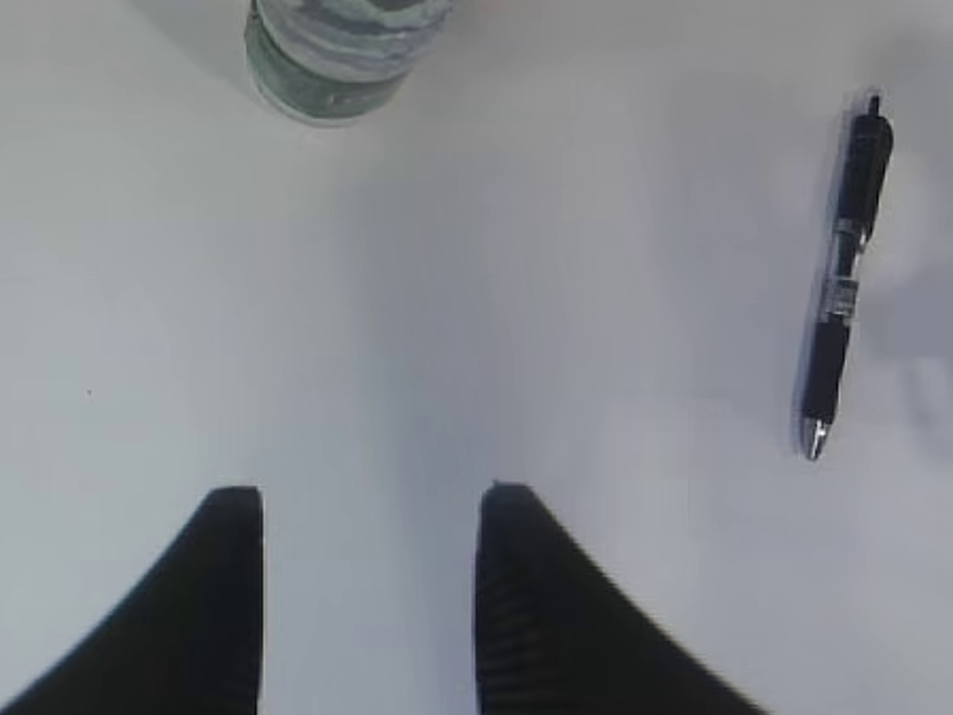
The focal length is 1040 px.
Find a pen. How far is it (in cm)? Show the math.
Pixel: (871, 132)
Endpoints: (804, 451), (880, 96)
Apparent span = sqrt((880 - 804)**2 + (451 - 96)**2) = 363 px
Actual span ~ 14.6 cm
Depth = focal length * actual span / apparent span = 1040 * 14.6 / 363 = 41.8 cm
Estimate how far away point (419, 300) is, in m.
0.398
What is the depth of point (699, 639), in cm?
40.7
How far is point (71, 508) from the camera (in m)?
0.378
